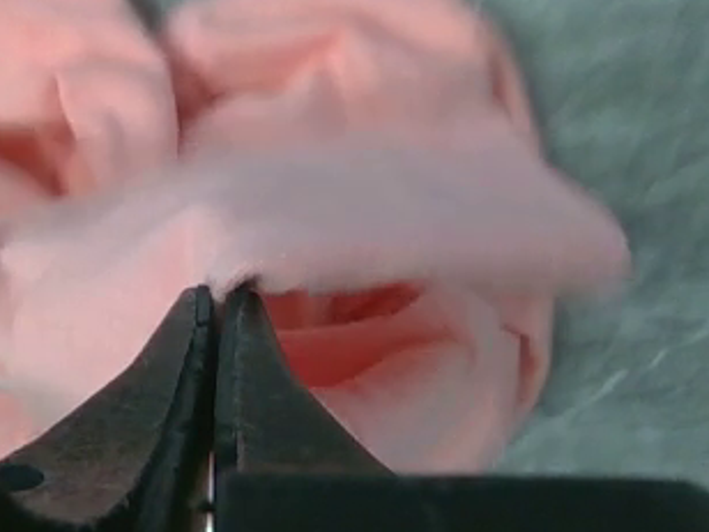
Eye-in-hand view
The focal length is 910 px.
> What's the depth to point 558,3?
33cm
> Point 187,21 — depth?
34cm
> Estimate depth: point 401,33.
33cm
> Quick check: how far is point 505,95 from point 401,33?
4cm
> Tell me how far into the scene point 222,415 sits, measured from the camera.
10cm
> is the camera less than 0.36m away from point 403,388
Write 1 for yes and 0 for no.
1
